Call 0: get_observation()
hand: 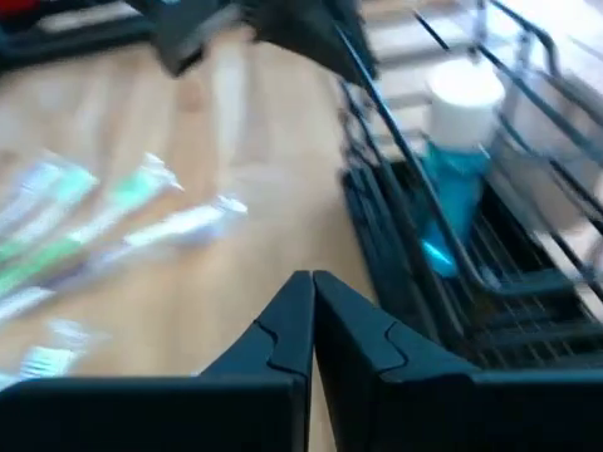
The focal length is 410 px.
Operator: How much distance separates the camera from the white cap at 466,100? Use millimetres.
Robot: It's roughly 135 mm from the lens.
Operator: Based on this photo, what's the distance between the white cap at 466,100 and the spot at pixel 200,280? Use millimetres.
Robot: Looks like 155 mm.
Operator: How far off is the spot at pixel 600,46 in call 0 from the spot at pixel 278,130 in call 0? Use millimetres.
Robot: It's about 276 mm.
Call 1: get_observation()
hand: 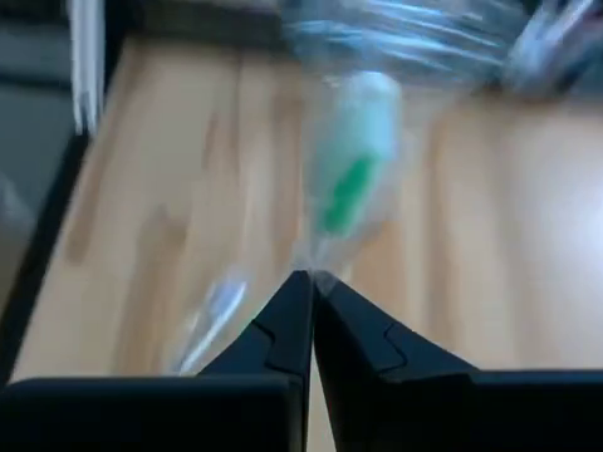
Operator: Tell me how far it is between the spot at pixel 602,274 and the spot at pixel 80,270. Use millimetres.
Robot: Around 428 mm.
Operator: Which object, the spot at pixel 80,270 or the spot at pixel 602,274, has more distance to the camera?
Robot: The spot at pixel 602,274, by depth.
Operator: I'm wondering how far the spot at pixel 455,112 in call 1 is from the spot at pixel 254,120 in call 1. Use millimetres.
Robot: Somewhere around 203 mm.
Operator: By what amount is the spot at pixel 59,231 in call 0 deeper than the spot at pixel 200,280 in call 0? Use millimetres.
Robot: The gap is 39 mm.
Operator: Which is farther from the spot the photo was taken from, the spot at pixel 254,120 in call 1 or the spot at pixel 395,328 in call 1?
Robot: Probably the spot at pixel 254,120 in call 1.
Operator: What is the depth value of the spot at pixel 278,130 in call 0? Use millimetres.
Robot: Somewhere near 317 mm.
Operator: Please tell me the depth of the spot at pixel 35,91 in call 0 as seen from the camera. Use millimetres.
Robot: 430 mm from the camera.
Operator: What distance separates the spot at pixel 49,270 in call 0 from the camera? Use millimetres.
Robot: Its depth is about 233 mm.
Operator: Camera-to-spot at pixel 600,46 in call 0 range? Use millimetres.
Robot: 344 mm.
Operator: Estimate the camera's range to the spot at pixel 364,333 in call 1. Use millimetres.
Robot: The depth is 71 mm.
